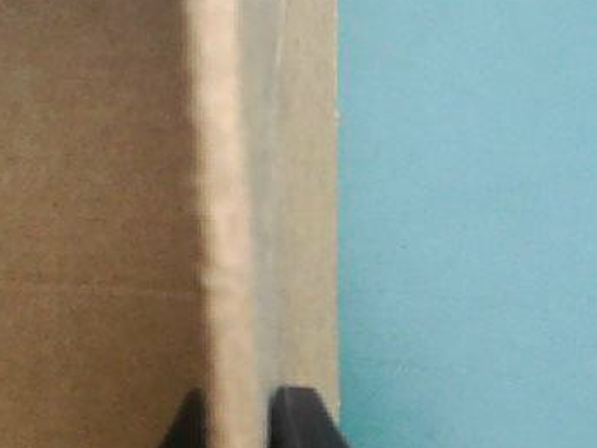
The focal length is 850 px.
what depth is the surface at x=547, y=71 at 0.296 m
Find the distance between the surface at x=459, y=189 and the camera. 0.291 m
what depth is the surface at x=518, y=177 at 0.292 m
